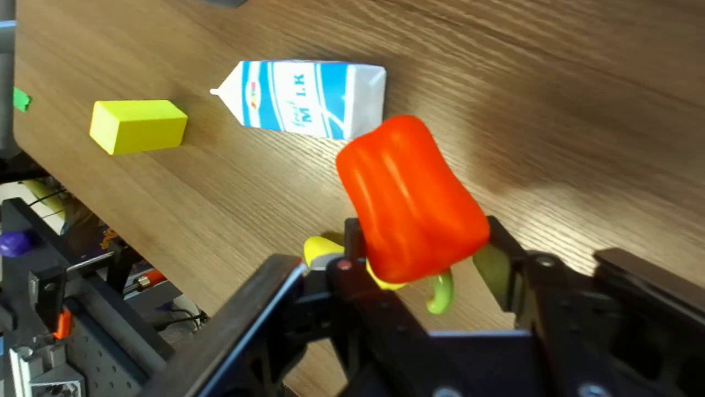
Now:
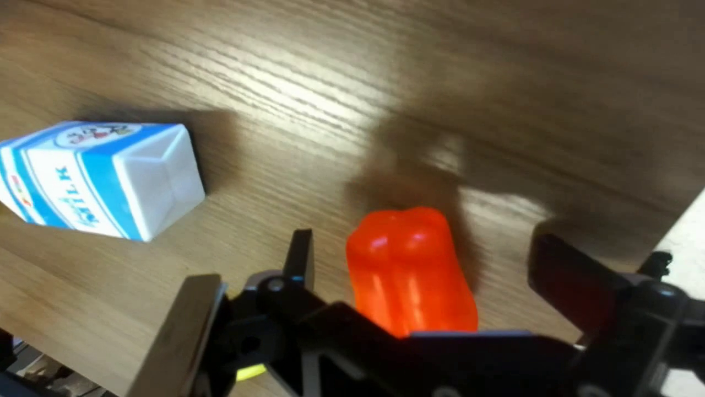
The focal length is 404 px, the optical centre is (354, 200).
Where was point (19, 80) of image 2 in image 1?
[253, 31]
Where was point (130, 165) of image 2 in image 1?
[357, 76]
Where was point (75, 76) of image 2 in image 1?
[301, 29]
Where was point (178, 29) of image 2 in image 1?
out of view
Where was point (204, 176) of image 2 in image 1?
[385, 112]
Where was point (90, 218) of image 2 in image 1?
[305, 118]
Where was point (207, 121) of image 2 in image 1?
[401, 67]
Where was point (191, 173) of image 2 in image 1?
[378, 107]
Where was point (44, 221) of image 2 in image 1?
[259, 123]
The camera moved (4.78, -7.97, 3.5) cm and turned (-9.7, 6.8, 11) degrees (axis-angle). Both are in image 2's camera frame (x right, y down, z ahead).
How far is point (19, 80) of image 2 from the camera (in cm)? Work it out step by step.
Match in image 1: (253, 31)
Lens distortion: small
With the camera's turn undone = (253, 31) rotated by (9.7, -6.8, -11) degrees = (146, -35)
Parallax in x = 146 − 19 = 127 px
Pixels from centre = 146 − 354 = -208 px
Depth = (focal length × move right − pixels from centre × move ahead) ÷ parallax = (404 × 4.78 − (-208) × 3.5) ÷ 127 = (1931.12 − (-728)) ÷ 127 = 2659.12 ÷ 127 = 20.9 cm
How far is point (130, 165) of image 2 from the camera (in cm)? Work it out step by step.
Match in image 1: (357, 76)
Lens distortion: small
With the camera's turn undone = (357, 76) rotated by (9.7, -6.8, -11) degrees = (275, 2)
Parallax in y = 2 − 165 = -163 px
Pixels from centre = 2 − 200 = -198 px
Depth = (focal length × move down − pixels from centre × move ahead) ÷ parallax = (404 × (-7.97) − (-198) × 3.5) ÷ (-163) = (-3219.88 − (-693)) ÷ (-163) = -2526.88 ÷ (-163) = 15.5 cm
